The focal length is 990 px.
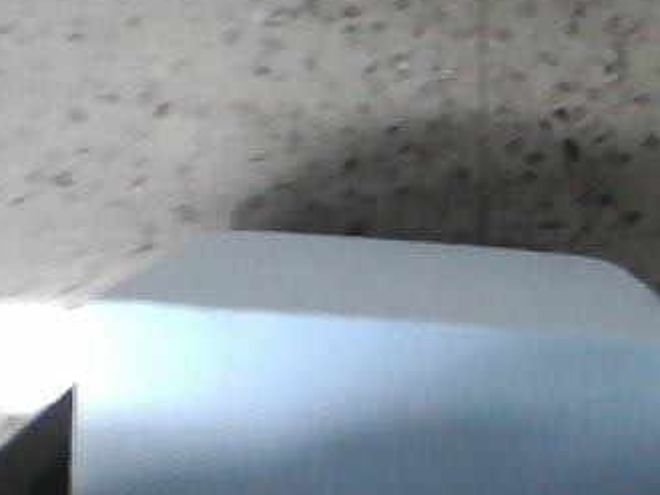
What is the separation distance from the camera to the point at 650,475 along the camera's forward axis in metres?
0.090

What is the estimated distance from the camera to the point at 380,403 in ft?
0.299

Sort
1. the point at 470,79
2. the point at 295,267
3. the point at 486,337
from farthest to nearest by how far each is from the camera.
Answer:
1. the point at 470,79
2. the point at 295,267
3. the point at 486,337

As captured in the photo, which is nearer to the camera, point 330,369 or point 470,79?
point 330,369

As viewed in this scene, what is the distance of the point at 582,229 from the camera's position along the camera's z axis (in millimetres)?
149

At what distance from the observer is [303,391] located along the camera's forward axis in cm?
9.1

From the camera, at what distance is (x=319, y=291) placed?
101 millimetres

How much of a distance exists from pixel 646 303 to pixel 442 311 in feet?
0.093

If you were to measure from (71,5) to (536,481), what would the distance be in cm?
10.0

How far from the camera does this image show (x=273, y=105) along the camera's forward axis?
14.9 centimetres

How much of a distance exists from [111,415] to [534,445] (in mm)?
38

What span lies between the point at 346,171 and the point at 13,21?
5.5 centimetres

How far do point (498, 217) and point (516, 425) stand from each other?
6.3 centimetres

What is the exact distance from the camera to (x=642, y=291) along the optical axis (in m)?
0.118

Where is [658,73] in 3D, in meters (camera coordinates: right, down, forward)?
(0.050, -0.026, 0.146)

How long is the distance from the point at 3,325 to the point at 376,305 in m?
0.080

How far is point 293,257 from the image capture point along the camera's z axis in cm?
12.1

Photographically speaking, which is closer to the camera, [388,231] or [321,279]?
[321,279]

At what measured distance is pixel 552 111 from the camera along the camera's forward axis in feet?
0.483

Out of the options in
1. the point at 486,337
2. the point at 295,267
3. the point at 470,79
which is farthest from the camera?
the point at 470,79

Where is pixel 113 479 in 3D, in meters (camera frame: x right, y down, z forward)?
(-0.019, 0.020, 0.091)

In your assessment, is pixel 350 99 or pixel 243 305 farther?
pixel 350 99

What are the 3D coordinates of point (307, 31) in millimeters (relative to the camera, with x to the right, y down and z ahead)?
(-3, -33, 148)
